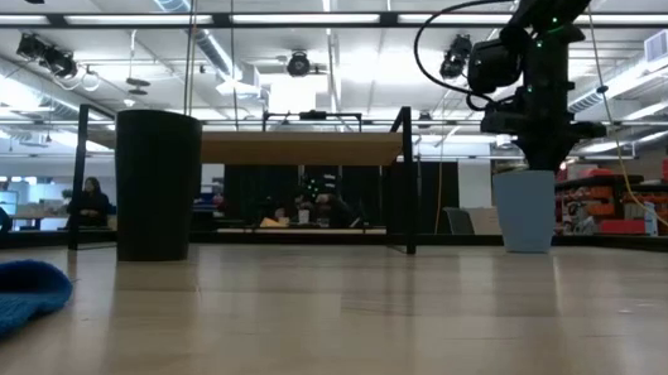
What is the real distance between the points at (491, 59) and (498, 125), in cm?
12.6
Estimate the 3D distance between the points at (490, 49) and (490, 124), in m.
0.136
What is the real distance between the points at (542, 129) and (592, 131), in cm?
8.2
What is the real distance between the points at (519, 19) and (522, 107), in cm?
11.8
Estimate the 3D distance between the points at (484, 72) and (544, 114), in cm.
11.1
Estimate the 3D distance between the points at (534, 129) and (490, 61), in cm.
12.3
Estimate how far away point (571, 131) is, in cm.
58.3
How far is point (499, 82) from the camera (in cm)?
60.7
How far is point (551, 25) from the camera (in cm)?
57.0
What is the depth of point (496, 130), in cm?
52.3
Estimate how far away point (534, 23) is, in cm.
56.9
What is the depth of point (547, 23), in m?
0.563
